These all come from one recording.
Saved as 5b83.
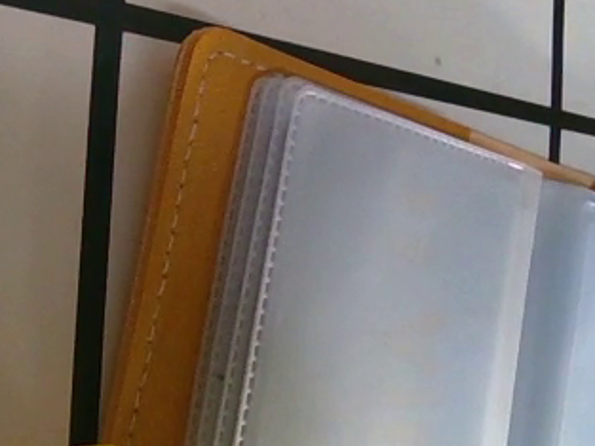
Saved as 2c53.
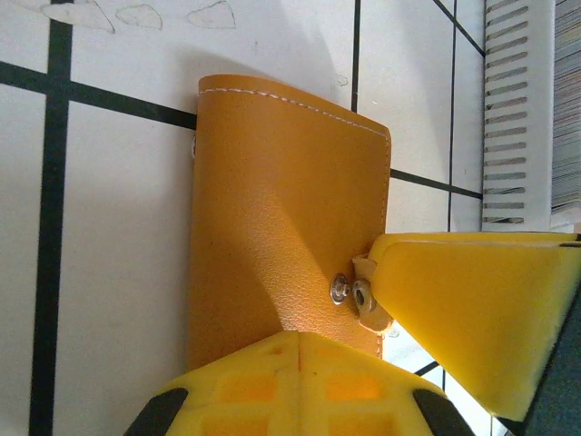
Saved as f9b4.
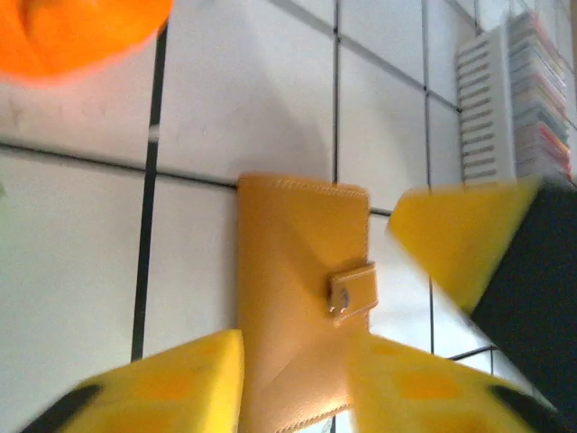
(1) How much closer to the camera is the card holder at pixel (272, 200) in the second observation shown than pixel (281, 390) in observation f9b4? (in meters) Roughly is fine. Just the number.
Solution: 0.06
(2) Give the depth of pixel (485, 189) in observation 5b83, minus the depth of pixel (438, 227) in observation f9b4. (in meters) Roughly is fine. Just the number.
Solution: 0.03
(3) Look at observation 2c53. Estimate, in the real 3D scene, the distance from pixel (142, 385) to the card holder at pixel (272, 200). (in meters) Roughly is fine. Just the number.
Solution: 0.05
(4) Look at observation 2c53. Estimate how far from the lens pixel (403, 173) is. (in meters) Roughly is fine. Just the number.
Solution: 0.17
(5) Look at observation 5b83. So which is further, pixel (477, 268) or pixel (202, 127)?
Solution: pixel (477, 268)
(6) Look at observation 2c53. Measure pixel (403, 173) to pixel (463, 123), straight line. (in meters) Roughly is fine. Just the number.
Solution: 0.09
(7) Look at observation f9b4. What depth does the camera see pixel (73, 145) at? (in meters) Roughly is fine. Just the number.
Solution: 0.12
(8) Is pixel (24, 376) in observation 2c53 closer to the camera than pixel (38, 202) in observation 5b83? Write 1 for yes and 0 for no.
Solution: 1
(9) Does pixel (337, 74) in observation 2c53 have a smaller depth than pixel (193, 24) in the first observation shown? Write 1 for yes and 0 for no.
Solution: 0
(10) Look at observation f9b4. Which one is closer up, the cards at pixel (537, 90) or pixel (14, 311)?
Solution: pixel (14, 311)
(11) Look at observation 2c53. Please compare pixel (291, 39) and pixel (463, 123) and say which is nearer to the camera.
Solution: pixel (291, 39)
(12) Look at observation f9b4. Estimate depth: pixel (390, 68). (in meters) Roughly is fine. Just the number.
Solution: 0.24
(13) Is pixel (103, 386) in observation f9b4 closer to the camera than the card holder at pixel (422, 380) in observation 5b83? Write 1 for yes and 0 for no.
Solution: 1
